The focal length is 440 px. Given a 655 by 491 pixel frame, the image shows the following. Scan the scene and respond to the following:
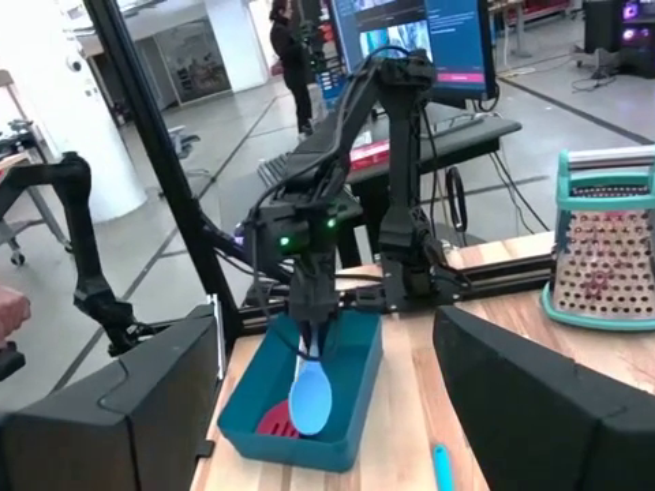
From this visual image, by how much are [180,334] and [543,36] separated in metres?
7.259

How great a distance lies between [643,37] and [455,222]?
155.55 inches

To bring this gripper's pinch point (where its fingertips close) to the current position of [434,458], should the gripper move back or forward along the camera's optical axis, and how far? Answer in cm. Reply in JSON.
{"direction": "forward", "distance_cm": 43.0}

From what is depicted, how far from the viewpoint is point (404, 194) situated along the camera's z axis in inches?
29.07

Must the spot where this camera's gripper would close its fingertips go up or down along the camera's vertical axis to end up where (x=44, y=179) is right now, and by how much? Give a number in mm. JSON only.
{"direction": "up", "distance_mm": 133}

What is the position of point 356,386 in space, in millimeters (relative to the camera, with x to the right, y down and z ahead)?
(43, 213, 668)

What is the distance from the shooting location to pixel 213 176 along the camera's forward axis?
4.508m

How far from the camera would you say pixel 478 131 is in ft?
3.673

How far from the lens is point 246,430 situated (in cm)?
61.8

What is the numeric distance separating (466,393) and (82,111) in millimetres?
4575

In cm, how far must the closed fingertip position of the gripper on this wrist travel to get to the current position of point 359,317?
62.2

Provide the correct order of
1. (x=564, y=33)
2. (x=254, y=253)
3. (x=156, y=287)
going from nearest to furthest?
(x=254, y=253) < (x=156, y=287) < (x=564, y=33)

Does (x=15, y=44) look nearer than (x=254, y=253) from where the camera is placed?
No

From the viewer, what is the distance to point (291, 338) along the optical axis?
0.736 m

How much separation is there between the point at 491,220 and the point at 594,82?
9.397 ft

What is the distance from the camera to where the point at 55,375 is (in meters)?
2.282

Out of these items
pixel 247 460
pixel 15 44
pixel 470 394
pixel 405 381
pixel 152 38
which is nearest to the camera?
pixel 470 394

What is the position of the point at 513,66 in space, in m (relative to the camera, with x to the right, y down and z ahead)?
(2.325, -2.256, 5.745)

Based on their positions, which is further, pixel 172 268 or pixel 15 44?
pixel 15 44

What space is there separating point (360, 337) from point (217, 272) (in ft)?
0.908

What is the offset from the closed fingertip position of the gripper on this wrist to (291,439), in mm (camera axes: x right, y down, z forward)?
(-46, 220, 428)

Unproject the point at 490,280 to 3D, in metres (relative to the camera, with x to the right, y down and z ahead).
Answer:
(0.287, 0.062, 0.811)

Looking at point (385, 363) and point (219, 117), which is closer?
point (385, 363)

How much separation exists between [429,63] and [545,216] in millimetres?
2172

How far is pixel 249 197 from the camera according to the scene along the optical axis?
133.2cm

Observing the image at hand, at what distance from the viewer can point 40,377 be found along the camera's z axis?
2298mm

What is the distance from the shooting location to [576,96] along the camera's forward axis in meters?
4.321
